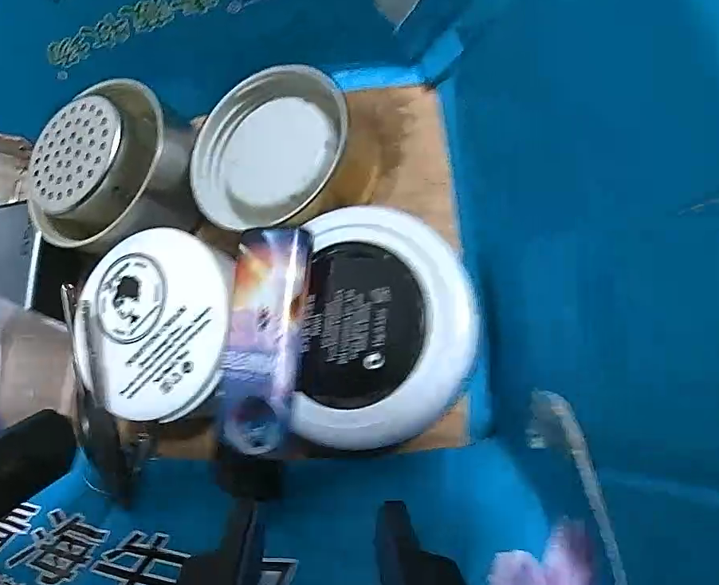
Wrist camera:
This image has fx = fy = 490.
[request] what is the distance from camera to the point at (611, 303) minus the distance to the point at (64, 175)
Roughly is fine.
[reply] -0.05 metres
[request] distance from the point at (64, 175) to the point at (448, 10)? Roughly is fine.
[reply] 0.15 metres
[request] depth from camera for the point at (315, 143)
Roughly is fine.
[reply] 0.16 metres
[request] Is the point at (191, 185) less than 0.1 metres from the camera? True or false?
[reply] false
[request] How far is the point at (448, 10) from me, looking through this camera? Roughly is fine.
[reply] 0.15 metres
